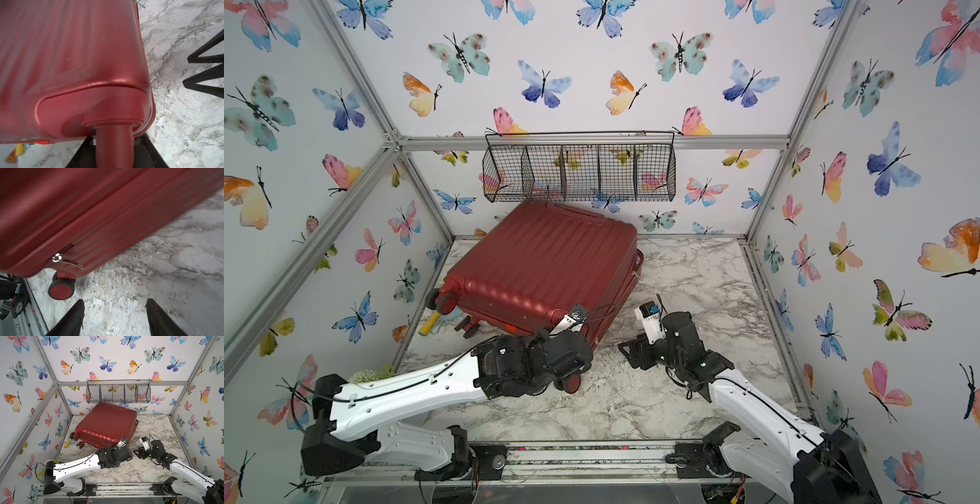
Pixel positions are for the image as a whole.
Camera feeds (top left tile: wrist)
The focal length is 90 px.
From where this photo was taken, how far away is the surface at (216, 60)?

Its depth is about 16.9 cm.

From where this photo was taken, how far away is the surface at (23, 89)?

Its depth is about 6.7 cm.

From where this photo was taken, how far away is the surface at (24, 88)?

Its depth is about 6.7 cm.

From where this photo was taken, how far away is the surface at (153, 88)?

Its depth is about 29.9 cm.

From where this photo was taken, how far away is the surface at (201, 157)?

Its depth is about 22.1 cm.

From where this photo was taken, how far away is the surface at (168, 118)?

Its depth is about 26.5 cm.

